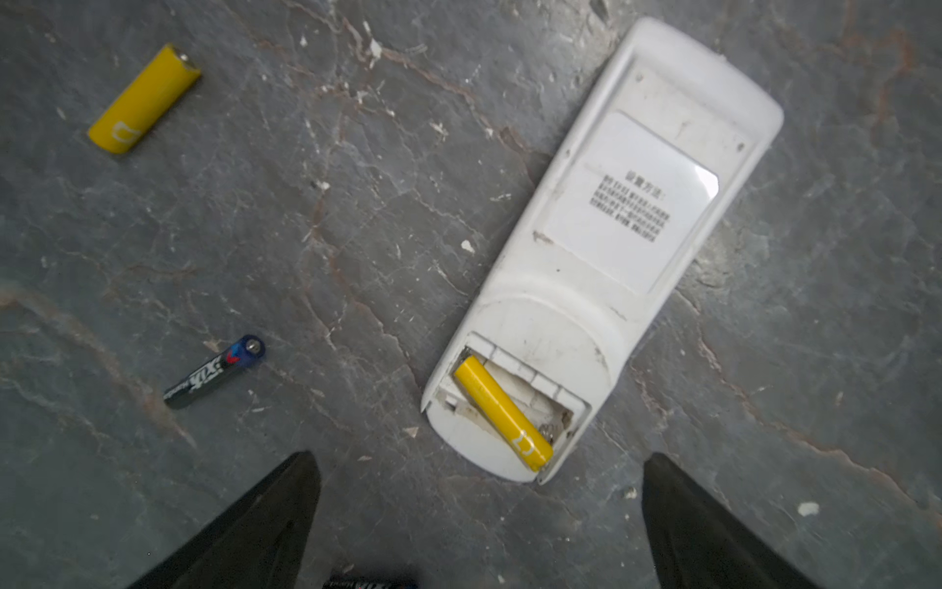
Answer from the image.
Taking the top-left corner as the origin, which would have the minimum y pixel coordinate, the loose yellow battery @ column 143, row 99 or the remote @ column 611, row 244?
the loose yellow battery
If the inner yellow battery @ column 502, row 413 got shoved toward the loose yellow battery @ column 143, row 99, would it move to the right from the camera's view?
no
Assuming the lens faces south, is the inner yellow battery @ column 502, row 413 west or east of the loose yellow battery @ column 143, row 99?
west
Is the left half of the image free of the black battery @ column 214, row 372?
no
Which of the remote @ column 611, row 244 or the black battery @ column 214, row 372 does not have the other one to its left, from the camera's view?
the black battery
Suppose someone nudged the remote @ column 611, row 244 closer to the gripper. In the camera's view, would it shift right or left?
left
